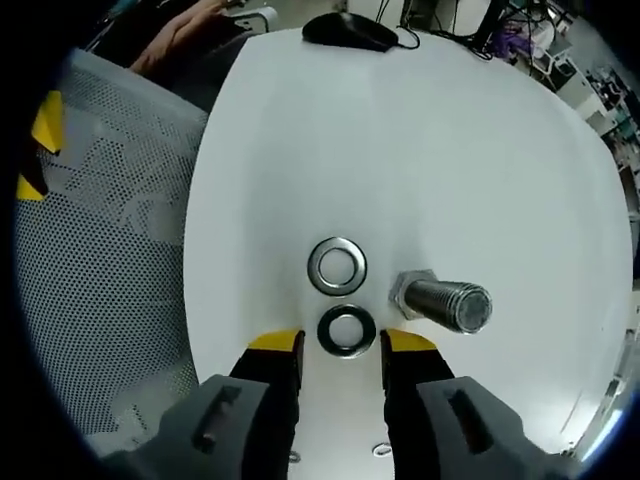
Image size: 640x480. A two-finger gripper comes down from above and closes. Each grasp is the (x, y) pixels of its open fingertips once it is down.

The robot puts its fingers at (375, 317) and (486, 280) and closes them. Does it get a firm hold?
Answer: Yes

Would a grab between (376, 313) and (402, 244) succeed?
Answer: No

